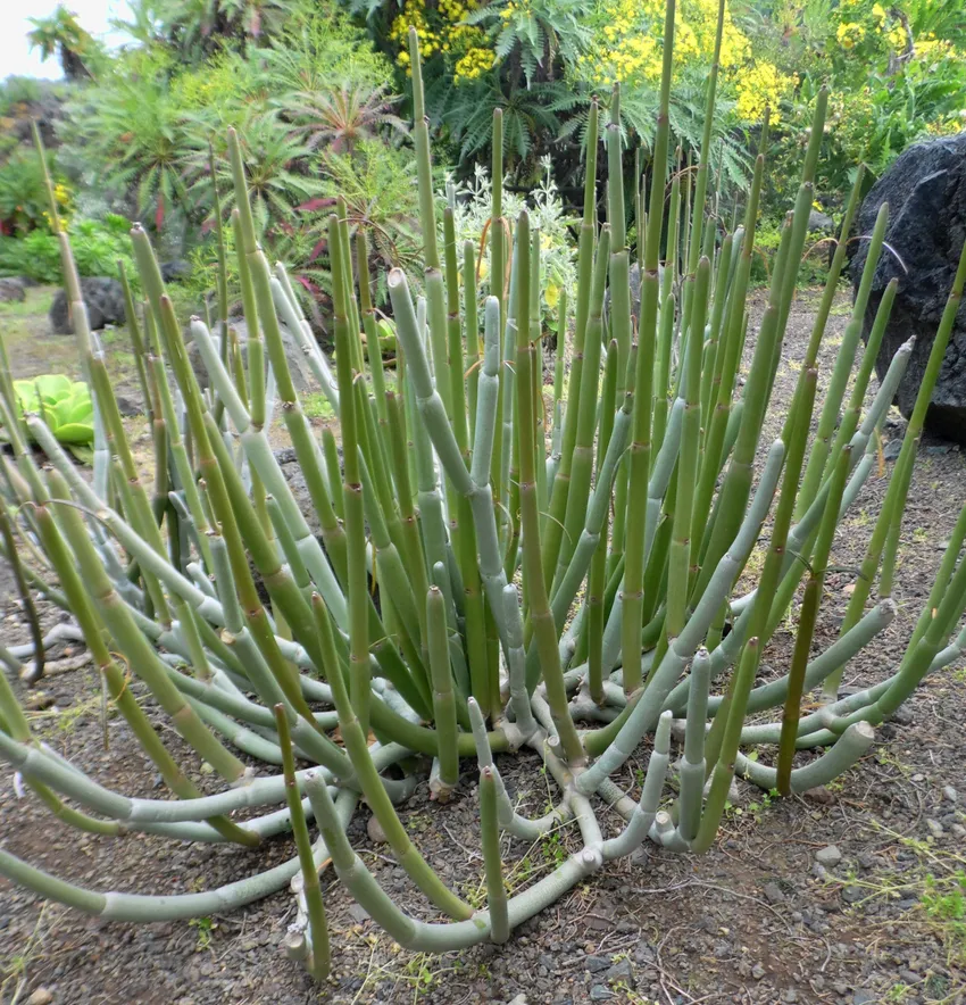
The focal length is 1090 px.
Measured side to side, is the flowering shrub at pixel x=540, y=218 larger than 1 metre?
Nope.
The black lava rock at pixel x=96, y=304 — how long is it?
0.3 metres.
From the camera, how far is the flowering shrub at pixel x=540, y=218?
4.3 metres.
